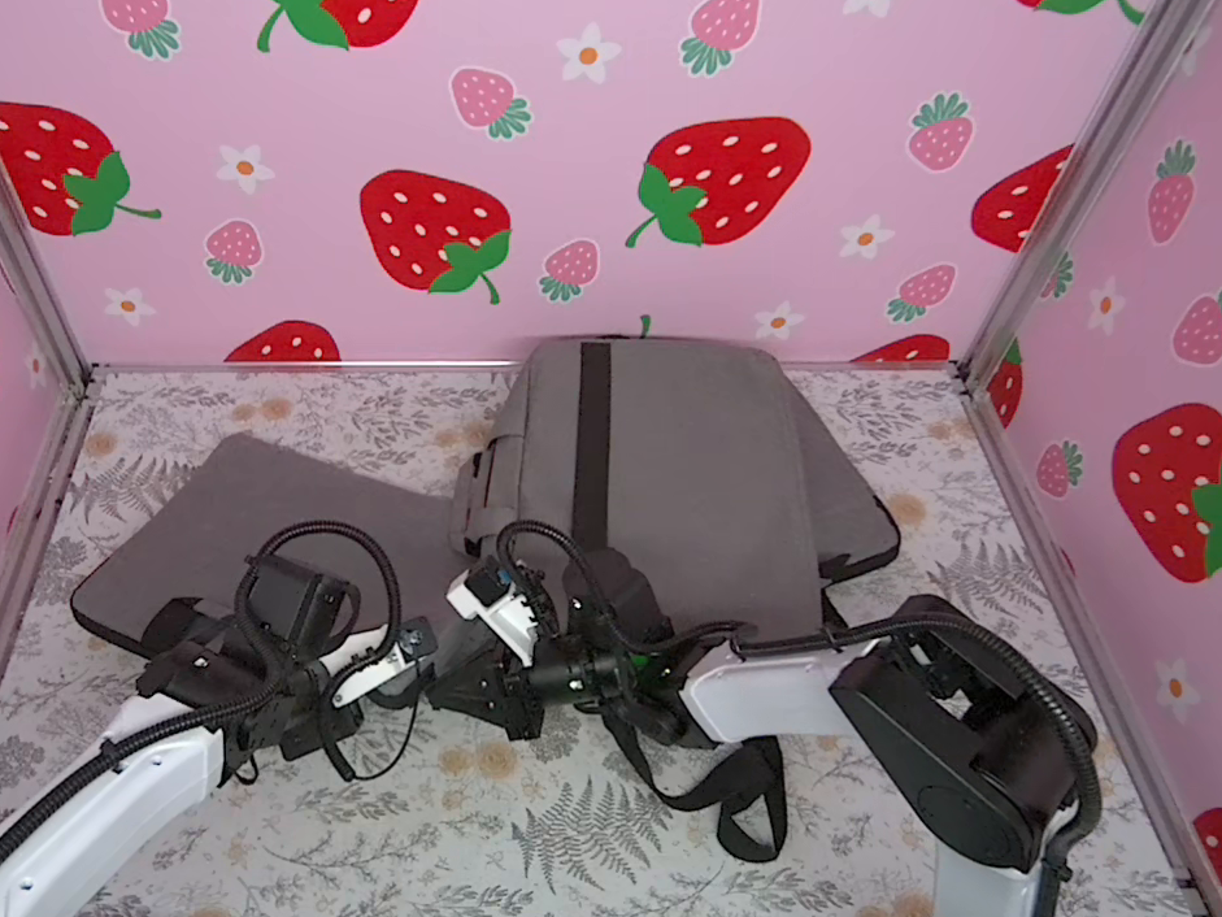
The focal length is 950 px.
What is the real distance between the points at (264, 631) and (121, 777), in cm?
15.1
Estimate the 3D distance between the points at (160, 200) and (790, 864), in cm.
95.2
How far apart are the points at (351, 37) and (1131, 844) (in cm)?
105.7
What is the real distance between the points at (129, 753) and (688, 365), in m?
0.777
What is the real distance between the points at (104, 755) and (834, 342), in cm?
104.2
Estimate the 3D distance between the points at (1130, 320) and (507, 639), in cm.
76.2
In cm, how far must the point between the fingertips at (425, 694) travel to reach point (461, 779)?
10.4
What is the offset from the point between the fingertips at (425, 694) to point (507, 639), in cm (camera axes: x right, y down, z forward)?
7.2, -6.0, -5.5
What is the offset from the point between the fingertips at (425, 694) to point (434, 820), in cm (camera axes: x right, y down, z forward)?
0.7, 12.0, 1.9
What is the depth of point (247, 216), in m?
1.101
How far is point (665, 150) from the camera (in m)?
1.043
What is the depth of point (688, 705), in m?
0.701
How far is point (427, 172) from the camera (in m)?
1.067
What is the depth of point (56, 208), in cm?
107.8
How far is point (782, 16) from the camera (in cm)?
92.7
